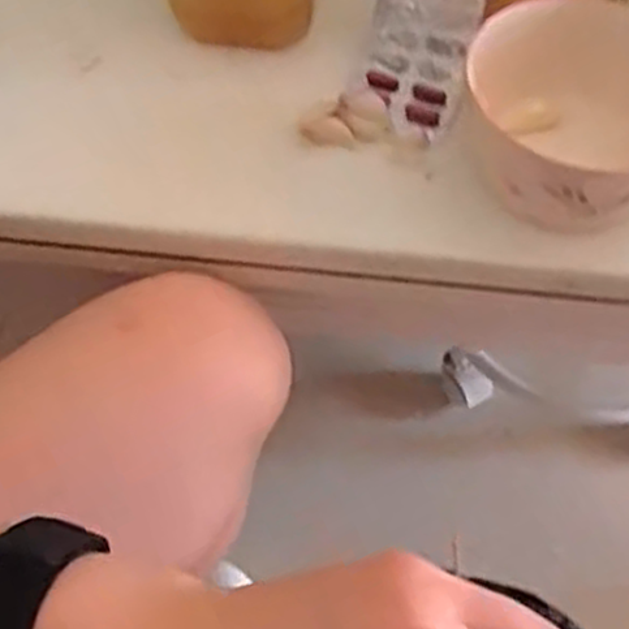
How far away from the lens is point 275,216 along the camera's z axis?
0.465 m

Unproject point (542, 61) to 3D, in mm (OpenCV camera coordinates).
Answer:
(113, -126, 482)

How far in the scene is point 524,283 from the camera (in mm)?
463

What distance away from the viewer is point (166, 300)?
447 millimetres

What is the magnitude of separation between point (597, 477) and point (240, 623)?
679 millimetres

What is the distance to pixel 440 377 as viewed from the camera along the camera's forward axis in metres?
0.950

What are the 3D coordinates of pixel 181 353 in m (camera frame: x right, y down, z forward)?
(-0.057, 0.016, 0.429)

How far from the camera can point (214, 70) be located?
0.516 meters

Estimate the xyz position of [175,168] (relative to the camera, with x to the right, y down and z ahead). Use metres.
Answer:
(-0.067, -0.071, 0.478)

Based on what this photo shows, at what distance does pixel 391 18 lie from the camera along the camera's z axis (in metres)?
0.514

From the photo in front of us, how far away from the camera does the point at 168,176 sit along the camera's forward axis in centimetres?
47.6

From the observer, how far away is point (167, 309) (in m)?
0.444

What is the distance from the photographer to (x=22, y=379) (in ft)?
1.421

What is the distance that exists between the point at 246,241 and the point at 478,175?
11.7 cm

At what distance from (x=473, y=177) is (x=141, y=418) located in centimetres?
19.7

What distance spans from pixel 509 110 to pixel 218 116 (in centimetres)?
14.8
